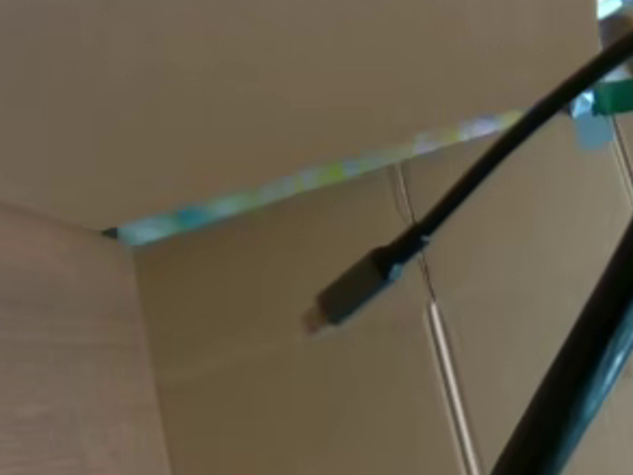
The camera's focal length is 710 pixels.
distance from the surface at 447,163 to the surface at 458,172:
2.0cm
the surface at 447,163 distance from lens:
101.1cm
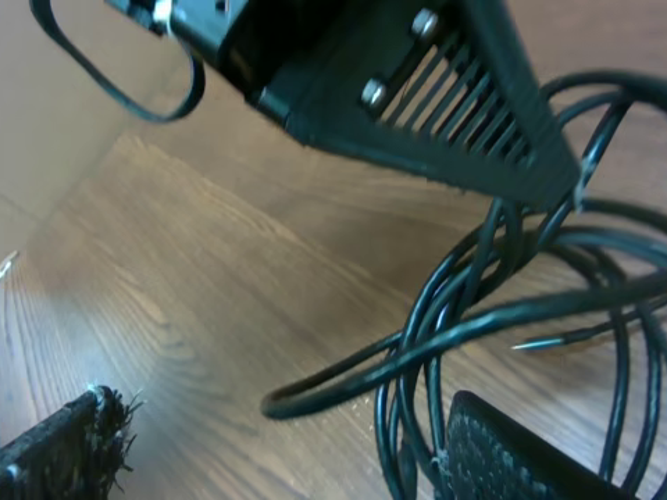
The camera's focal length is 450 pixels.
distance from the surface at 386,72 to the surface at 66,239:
74.8cm
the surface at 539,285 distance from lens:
33.3cm
